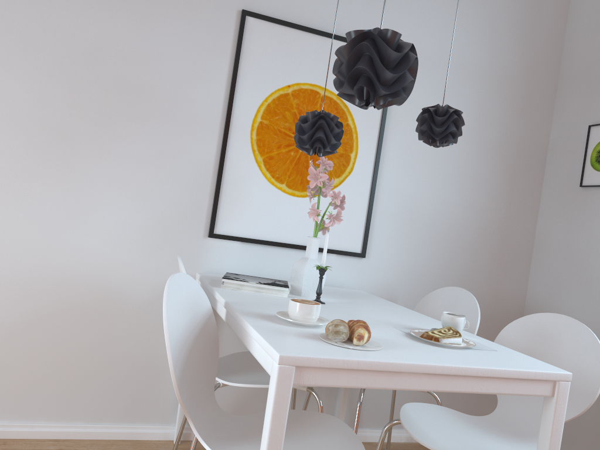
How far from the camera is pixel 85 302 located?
7.33ft

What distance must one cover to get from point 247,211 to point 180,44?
80cm

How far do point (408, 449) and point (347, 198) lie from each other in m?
1.31

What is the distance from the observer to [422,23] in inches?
105

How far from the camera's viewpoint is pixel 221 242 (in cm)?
240

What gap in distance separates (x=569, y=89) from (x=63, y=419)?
304 centimetres

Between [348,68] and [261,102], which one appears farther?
[261,102]

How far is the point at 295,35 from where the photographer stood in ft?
8.05

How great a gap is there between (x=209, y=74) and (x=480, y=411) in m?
2.30

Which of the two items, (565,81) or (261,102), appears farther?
(565,81)

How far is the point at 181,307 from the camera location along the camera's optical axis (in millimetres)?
1466

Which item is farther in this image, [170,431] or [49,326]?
[170,431]

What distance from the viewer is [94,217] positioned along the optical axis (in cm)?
223

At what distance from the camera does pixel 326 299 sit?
82.7 inches

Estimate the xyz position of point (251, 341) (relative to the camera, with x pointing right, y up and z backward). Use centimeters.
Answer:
(-9, -33, -138)

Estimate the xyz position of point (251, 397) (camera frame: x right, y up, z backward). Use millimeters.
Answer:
(-159, -851, -2478)

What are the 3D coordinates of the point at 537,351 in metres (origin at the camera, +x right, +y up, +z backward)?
(0.93, -0.49, -1.91)

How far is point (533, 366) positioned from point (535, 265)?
169cm

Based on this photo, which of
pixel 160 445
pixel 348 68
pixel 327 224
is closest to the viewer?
pixel 348 68

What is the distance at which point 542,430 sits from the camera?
141 cm

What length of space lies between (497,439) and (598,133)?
1.71 meters

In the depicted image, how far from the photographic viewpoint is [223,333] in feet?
7.95

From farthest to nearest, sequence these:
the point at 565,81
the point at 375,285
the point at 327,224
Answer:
the point at 565,81 → the point at 375,285 → the point at 327,224
